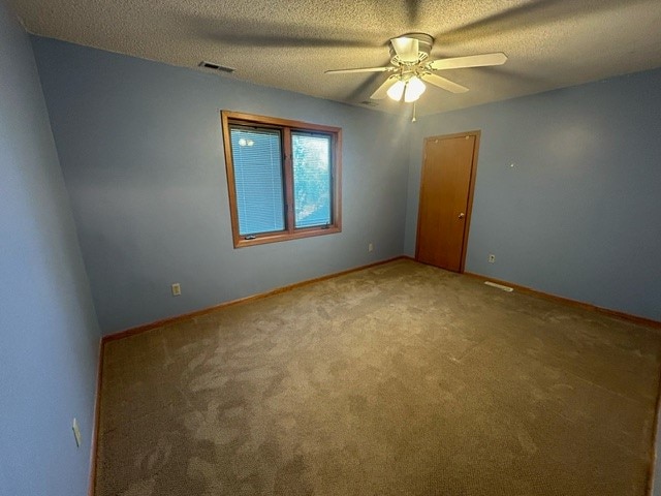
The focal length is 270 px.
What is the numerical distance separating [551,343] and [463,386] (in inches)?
43.9

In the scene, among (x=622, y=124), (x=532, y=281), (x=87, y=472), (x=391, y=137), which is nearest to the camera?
(x=87, y=472)

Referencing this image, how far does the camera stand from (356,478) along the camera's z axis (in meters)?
1.29

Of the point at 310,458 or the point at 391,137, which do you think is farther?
the point at 391,137

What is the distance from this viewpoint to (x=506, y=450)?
4.70 ft

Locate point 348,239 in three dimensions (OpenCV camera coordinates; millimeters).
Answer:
(268, -130, 3990)

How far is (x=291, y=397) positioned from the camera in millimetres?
1782

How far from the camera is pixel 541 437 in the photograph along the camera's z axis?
4.92 feet

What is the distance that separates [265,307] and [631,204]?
385cm

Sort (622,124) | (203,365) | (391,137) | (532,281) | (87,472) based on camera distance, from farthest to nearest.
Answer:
1. (391,137)
2. (532,281)
3. (622,124)
4. (203,365)
5. (87,472)

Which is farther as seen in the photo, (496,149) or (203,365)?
(496,149)

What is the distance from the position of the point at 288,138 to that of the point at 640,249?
12.4ft

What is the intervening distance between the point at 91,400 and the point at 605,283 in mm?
4530

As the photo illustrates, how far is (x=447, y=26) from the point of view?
1.76 meters

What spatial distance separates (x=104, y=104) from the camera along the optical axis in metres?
2.12

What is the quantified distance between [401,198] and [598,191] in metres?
2.35

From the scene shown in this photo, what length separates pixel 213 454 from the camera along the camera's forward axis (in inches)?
55.7

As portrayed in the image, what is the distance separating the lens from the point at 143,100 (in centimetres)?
226

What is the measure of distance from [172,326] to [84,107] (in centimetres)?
194

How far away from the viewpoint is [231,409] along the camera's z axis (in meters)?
1.69

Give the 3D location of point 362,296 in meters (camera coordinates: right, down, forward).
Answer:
(0.39, 0.59, 3.31)

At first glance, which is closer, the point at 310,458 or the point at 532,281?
the point at 310,458

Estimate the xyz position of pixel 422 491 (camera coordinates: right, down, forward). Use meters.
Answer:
(0.43, 1.12, 1.24)
